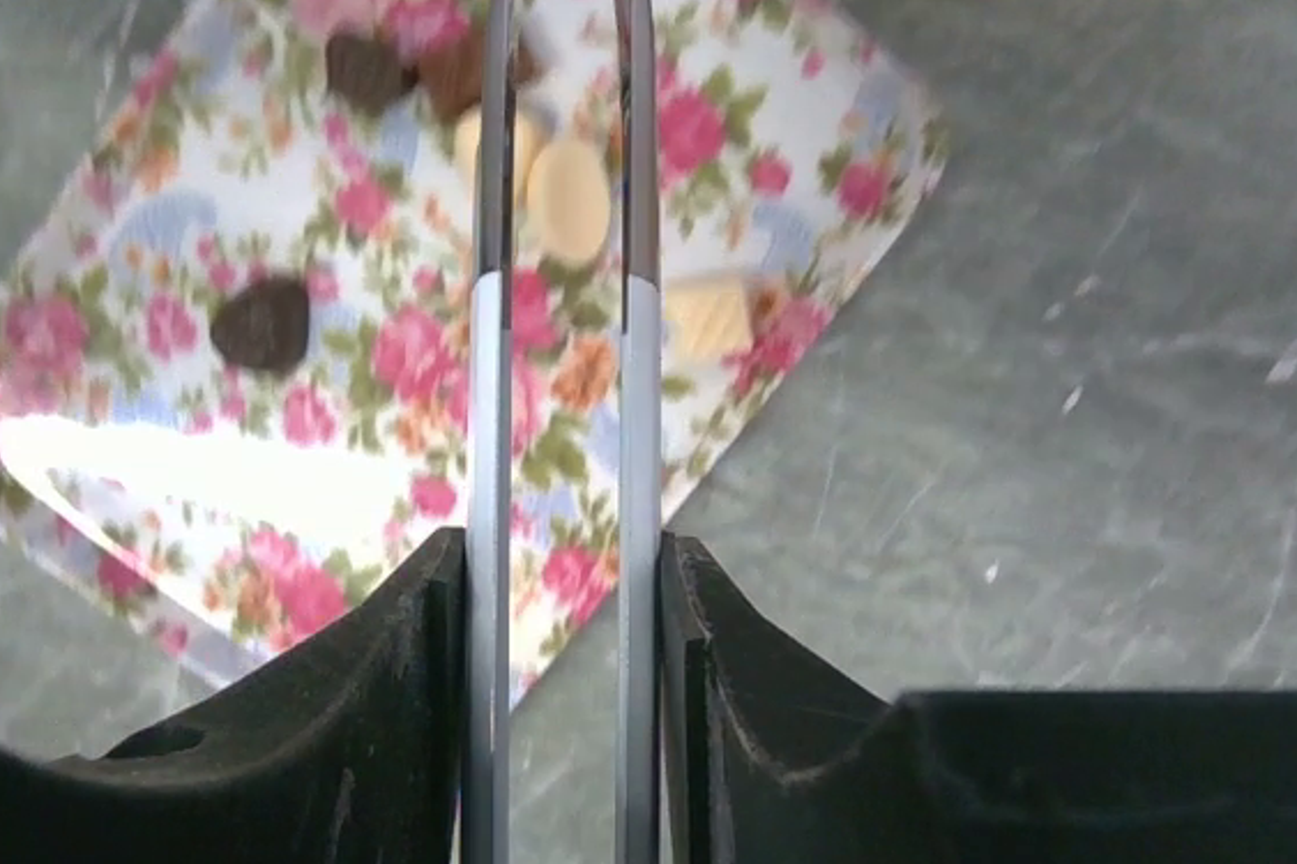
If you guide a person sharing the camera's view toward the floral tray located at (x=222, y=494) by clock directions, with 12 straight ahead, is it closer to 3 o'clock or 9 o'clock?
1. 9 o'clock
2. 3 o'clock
1
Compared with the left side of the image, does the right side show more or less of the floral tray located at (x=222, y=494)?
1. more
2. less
2
